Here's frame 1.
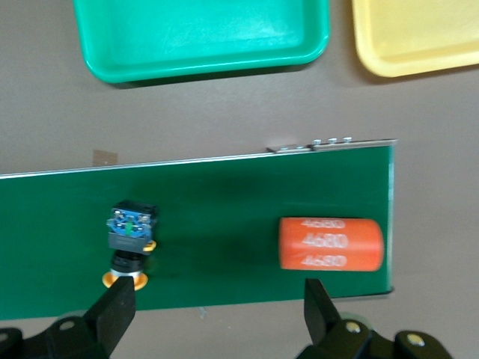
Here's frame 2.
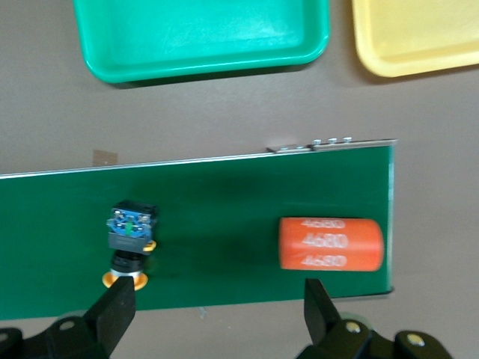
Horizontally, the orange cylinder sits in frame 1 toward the right.
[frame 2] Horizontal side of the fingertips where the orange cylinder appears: right
